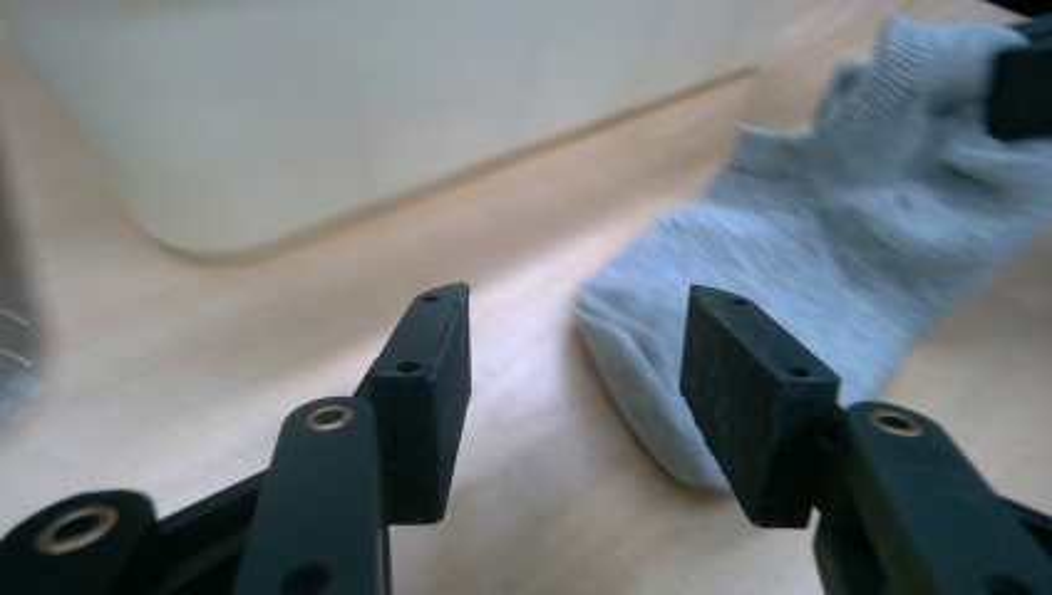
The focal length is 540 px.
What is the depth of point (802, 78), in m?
0.270
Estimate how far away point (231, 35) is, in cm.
10.7
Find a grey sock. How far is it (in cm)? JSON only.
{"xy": [867, 214], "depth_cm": 16.2}
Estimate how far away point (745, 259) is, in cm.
16.9
